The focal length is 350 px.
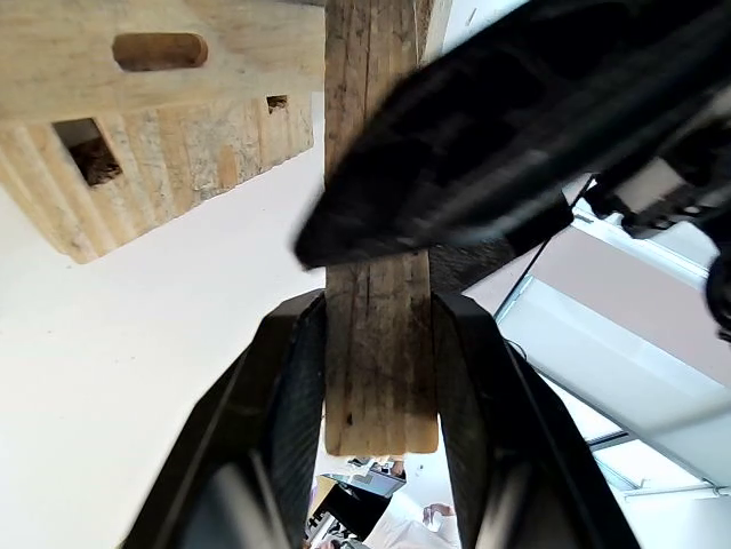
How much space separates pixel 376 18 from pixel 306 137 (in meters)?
0.12

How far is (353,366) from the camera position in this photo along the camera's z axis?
91 mm

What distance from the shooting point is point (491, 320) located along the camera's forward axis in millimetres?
76

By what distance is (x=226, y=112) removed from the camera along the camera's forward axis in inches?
6.56

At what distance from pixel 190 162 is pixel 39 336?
12.2 centimetres

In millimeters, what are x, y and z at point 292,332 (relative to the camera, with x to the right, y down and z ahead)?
(-16, 9, 71)

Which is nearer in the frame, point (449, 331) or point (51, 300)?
point (449, 331)

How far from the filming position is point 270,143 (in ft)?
0.65

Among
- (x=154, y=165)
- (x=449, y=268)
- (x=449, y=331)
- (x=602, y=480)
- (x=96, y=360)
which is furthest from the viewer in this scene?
(x=96, y=360)

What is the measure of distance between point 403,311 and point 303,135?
0.17 m

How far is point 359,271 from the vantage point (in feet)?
0.31

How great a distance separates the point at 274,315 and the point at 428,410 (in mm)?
46

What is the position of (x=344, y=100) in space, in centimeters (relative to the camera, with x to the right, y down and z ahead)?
(-0.8, -5.4, 10.1)

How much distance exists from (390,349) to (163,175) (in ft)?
0.45

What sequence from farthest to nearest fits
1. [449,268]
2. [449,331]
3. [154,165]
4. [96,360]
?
[96,360], [154,165], [449,268], [449,331]

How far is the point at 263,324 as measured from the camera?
7.6 centimetres

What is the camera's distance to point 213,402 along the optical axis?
0.06 m

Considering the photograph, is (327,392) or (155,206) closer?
(327,392)

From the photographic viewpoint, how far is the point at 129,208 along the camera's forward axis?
152 mm

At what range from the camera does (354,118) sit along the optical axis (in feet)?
0.33

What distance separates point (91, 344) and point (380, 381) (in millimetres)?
206

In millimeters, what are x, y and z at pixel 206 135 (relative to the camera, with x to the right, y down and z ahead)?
(-79, -71, 164)

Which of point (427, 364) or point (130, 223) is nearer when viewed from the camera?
point (427, 364)
